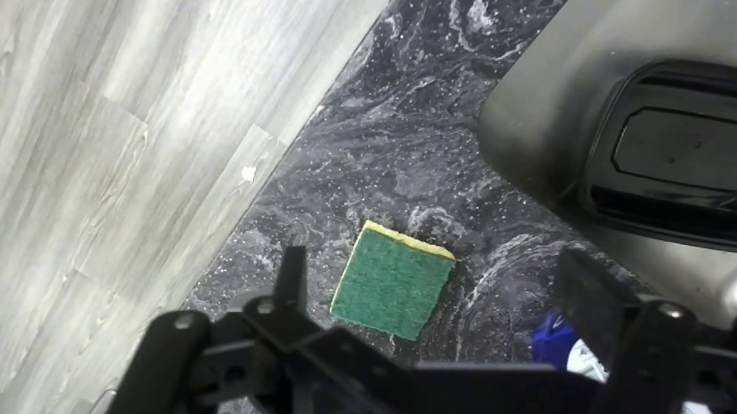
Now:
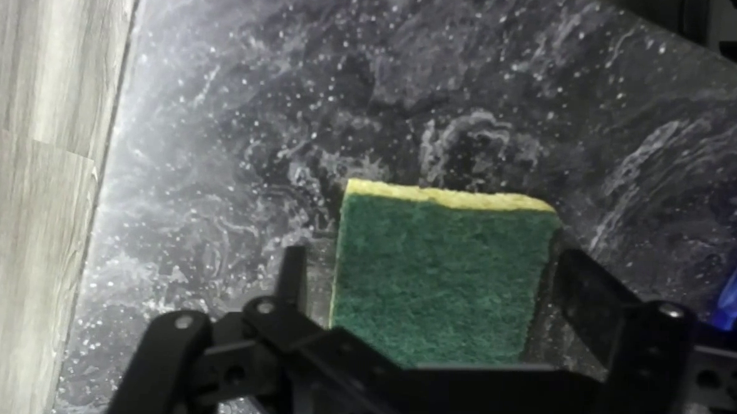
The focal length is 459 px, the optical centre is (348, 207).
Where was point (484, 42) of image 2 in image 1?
[448, 180]
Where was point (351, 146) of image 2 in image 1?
[378, 208]
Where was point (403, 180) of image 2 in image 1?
[397, 229]
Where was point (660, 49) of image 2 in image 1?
[524, 202]
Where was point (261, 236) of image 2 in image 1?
[324, 238]
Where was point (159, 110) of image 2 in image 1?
[298, 171]
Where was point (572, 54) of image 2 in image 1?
[485, 194]
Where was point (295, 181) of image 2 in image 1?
[348, 216]
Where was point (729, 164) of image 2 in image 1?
[549, 259]
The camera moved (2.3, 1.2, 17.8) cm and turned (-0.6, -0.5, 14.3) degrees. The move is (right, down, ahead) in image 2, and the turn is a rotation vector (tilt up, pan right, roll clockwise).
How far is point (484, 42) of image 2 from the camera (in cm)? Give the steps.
Same point in image 1: (448, 180)
Lens distortion: small
Without the rotation = (448, 180) rotated by (0.6, 0.5, -14.3) degrees = (442, 151)
Disparity in y = 151 - 42 = 109 px
Pixels from centre = 151 - 207 = -56 px
Depth = (focal length * move down - pixels from centre * move ahead) / disparity = (459 * 1.2 - (-56) * 17.8) / 109 = (550.8 - (-996.8)) / 109 = 1547.6 / 109 = 14.2 cm
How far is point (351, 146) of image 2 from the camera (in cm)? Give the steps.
Same point in image 1: (378, 208)
Lens distortion: small
Without the rotation = (378, 208) rotated by (0.6, 0.5, -14.3) degrees = (381, 195)
Disparity in y = 195 - 146 = 49 px
Pixels from centre = 195 - 207 = -12 px
Depth = (focal length * move down - pixels from centre * move ahead) / disparity = (459 * 1.2 - (-12) * 17.8) / 49 = (550.8 - (-213.6)) / 49 = 764.4 / 49 = 15.6 cm
